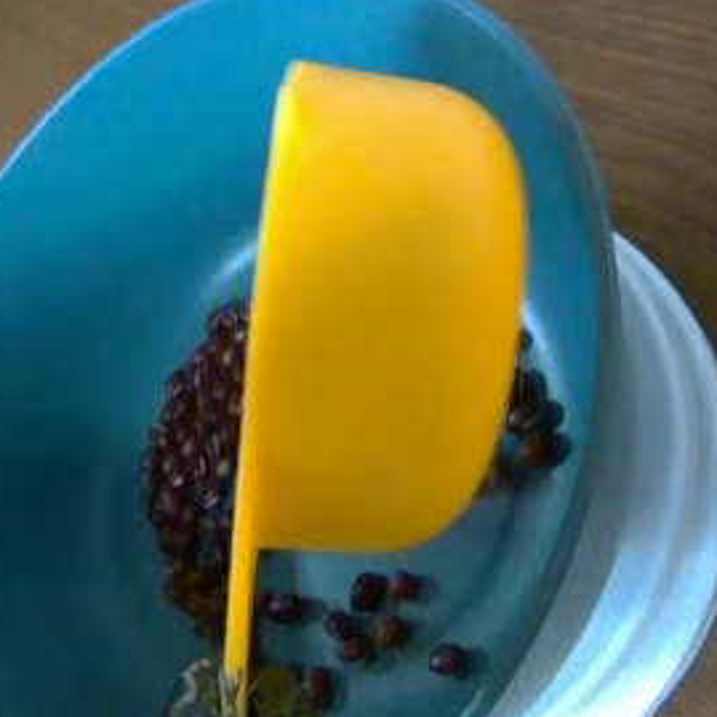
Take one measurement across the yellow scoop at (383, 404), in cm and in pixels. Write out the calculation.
Real size ~ 2.6 cm
Edges: (247, 388), (498, 418)
Size in pixels = sqrt((498 - 247)**2 + (418 - 388)**2) = 253 px
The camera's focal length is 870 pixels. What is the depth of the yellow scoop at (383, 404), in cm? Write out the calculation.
Distance from the camera = focal length * real size / size in pixels = 870 * 2.6 / 253 = 8.9 cm
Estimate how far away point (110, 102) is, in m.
0.199
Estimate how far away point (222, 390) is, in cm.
22.7
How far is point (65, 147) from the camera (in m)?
0.206
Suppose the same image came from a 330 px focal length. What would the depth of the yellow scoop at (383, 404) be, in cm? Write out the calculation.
Distance from the camera = focal length * real size / size in pixels = 330 * 2.6 / 253 = 3.4 cm
